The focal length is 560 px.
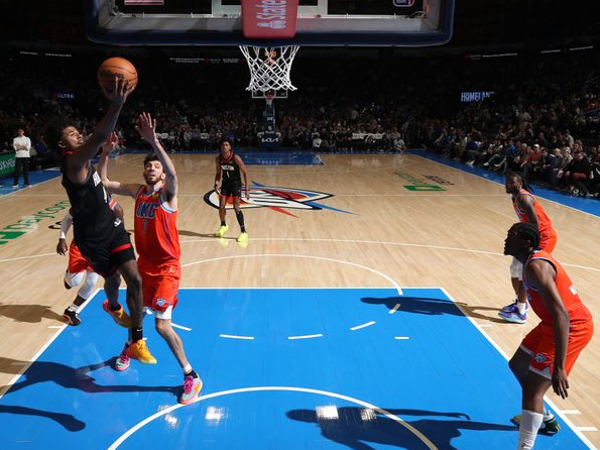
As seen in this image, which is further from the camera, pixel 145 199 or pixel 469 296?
pixel 469 296

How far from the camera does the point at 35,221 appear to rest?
1042 centimetres

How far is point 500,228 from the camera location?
10.4m

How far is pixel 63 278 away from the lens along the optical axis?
707cm

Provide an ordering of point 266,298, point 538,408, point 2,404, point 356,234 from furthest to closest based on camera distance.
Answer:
point 356,234, point 266,298, point 2,404, point 538,408

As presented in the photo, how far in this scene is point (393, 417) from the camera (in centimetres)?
398

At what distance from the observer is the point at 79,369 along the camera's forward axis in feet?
15.0

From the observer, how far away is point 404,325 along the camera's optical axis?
568 centimetres

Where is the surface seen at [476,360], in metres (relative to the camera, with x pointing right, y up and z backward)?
(1.52, -1.17, -4.91)

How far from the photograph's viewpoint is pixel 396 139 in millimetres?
26086

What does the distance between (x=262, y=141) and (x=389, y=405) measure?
22.8 m

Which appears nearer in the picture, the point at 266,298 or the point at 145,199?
the point at 145,199

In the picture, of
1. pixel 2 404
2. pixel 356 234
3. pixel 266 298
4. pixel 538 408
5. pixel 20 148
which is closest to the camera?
pixel 538 408

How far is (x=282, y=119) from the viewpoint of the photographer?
3081 centimetres

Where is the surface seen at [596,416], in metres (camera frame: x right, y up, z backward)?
(2.10, -1.36, -4.08)

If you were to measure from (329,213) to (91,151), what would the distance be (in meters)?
8.52

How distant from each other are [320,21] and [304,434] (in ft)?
14.5

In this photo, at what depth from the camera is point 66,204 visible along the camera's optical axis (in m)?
12.3

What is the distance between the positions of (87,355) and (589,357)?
4.41 m

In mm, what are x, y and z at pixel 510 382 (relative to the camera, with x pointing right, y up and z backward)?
(1665, -1250, -4520)

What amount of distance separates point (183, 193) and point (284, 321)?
8.64 metres

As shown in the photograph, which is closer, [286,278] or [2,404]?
[2,404]

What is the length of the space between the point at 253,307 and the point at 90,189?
2.75m
